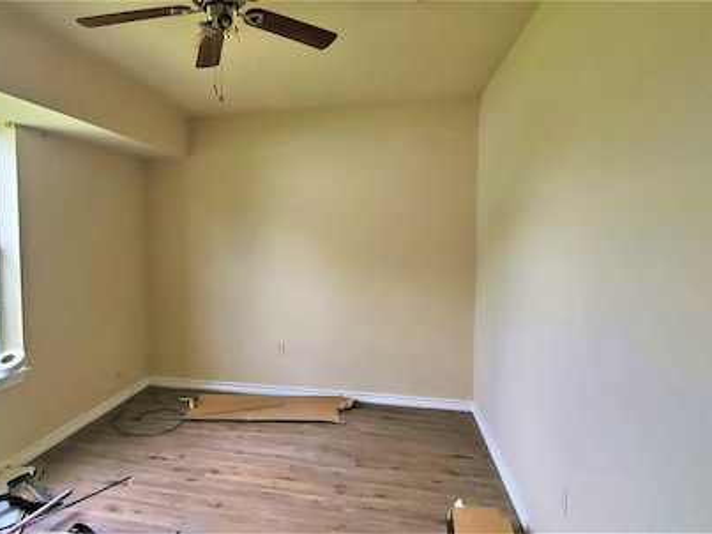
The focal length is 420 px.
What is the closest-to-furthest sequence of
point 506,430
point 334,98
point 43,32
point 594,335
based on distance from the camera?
point 594,335 → point 43,32 → point 506,430 → point 334,98

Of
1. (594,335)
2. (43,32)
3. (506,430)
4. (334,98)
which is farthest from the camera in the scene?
(334,98)

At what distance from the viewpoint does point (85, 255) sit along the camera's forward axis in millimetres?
3014

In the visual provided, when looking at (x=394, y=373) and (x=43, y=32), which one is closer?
(x=43, y=32)

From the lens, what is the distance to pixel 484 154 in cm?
338

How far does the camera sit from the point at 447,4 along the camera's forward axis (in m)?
2.13

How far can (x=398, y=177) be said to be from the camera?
371 cm

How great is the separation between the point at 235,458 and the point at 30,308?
171 cm

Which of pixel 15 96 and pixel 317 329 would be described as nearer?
pixel 15 96

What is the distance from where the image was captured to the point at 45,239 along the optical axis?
2613mm

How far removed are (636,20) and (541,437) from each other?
1.68 m

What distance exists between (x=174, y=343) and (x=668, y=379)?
381cm

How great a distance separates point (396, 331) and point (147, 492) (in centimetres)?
230

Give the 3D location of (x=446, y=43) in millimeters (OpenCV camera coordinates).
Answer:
(491, -1286, 2555)

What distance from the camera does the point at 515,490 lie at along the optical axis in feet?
8.20

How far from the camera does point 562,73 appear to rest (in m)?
1.91

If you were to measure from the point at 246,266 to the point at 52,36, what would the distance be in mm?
2263

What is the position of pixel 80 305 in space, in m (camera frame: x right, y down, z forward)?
(-2.14, 0.30, 2.98)

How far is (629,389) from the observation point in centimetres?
138

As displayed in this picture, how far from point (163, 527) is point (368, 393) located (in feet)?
7.05

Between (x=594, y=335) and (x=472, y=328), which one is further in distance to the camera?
(x=472, y=328)

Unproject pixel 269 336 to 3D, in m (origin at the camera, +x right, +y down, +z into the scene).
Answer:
(-0.84, 0.66, 3.89)

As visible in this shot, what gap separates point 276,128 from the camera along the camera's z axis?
3.73 m
